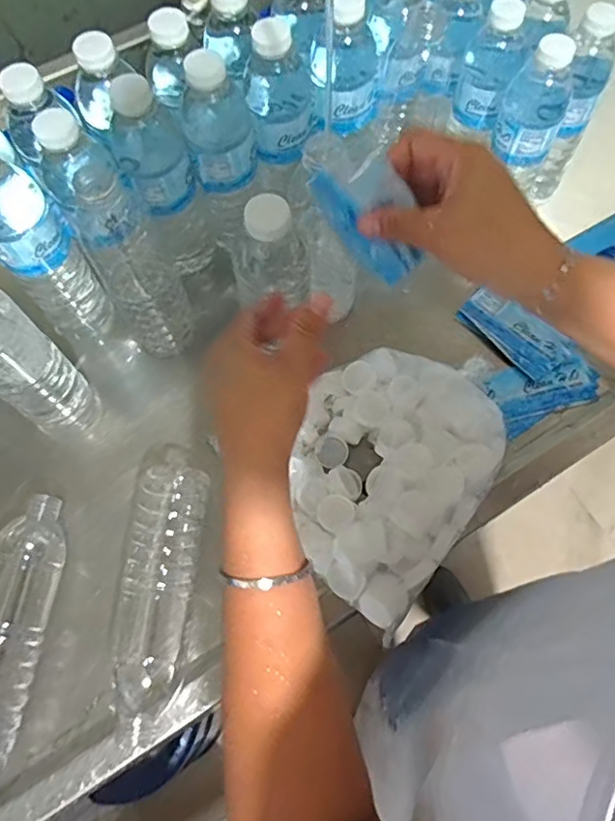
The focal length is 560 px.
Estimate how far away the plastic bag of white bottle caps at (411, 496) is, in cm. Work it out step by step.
Edge pixels: (461, 368), (320, 579)
Physical size ≈ 22.0 cm
Apparent size = √((461 - 320)² + (579 - 368)²) = 254 px
Depth = focal length × physical size / apparent size = 560 × 22.0 / 254 = 48.5 cm
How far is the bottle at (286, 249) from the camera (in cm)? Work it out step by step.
Edge pixels: (251, 197), (346, 316)
Physical size ≈ 12.5 cm
Apparent size = √((346 - 251)² + (316 - 197)²) = 152 px
Depth = focal length × physical size / apparent size = 560 × 12.5 / 152 = 46.1 cm
